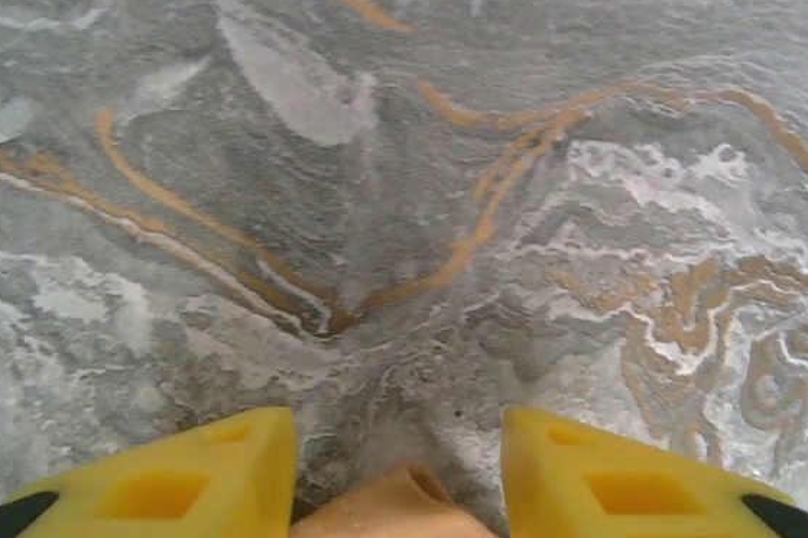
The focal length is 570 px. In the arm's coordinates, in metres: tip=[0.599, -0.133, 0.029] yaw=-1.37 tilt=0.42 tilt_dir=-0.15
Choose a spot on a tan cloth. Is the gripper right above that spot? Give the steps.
Tan cloth: pixel (401, 522)
Where the gripper would land: (395, 434)
Gap right in the picture ≈ 0.000 m
Gap up in the picture ≈ -0.013 m
Picture right, in the arm's axes = (cos(yaw), sin(yaw)) = (cos(-1.37), sin(-1.37)) = (0.199, -0.980)
Picture up, in the arm's axes = (-sin(yaw), cos(yaw)) = (0.980, 0.199)
Move = gap right × picture right + gap up × picture up = 0.000 × (0.199, -0.980) + (-0.013) × (0.980, 0.199) = (-0.013, -0.003) m
New position = tip + move = (0.599, -0.133) + (-0.013, -0.003) = (0.586, -0.136) m
Length of the move = √((-0.013)² + (-0.003)²) = 0.013 m
Lined up (within 0.02 m)? 0.013 < 0.02, so yes
